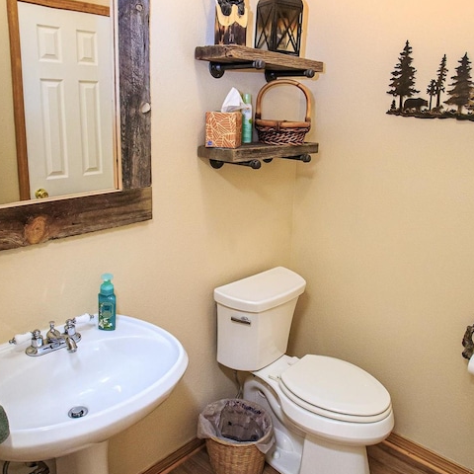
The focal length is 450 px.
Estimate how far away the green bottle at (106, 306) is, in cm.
145.1
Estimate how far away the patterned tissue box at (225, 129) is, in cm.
169.0
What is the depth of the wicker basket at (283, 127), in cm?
186.8
